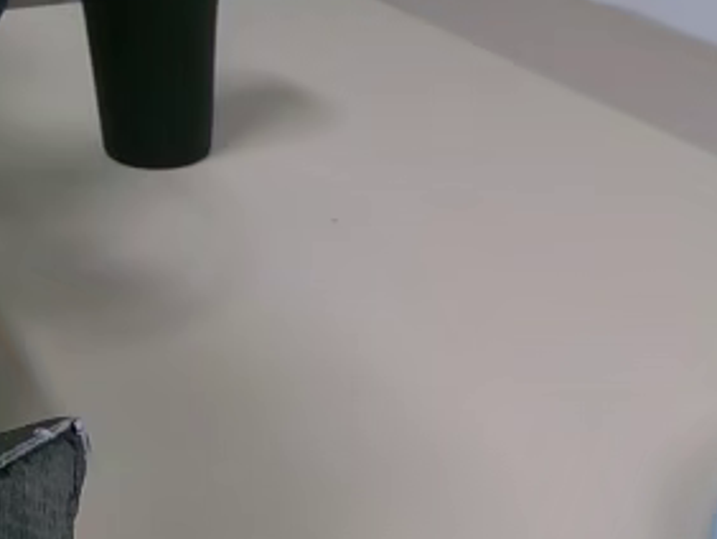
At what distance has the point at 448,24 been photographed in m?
0.843

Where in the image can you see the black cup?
(148,39)

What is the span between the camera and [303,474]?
1.107 ft

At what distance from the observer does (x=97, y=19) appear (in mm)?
513

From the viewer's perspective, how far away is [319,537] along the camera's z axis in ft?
1.022

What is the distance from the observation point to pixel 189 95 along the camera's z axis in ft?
1.772

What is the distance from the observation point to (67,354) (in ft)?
1.271
